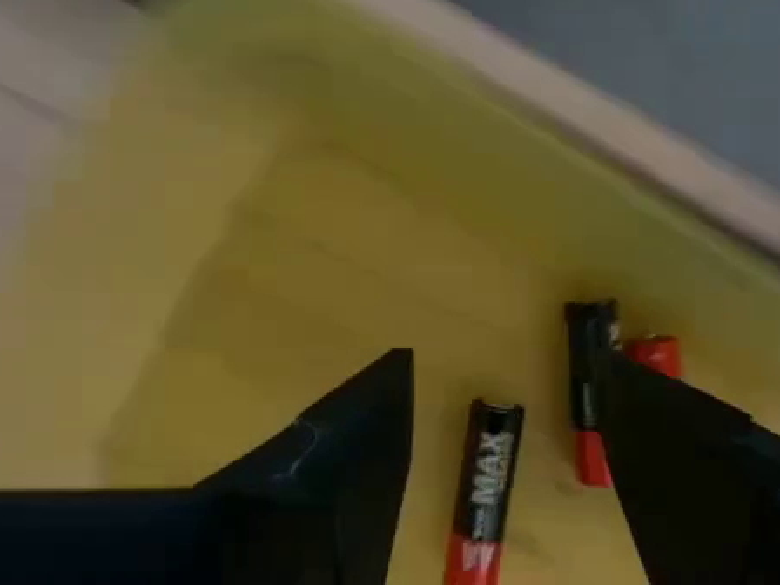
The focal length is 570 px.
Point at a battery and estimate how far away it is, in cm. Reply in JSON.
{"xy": [491, 443], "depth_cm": 14.8}
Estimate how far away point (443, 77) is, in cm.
16.0
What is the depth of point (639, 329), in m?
0.168
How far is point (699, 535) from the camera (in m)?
0.069
